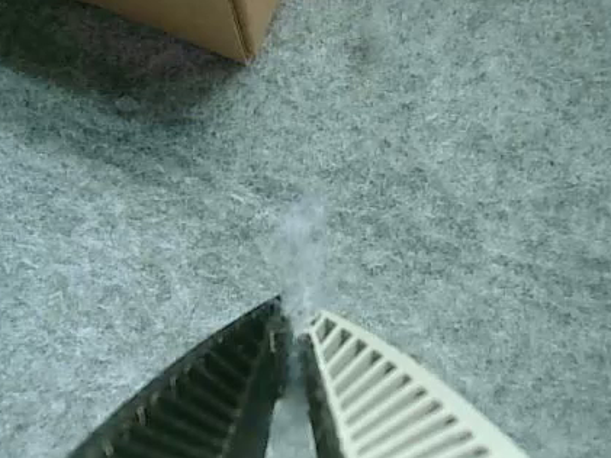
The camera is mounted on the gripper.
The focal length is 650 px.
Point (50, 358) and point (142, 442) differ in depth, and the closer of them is point (142, 442).
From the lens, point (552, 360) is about 18 cm away.
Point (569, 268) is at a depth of 18 cm.
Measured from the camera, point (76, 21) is 19 cm away.
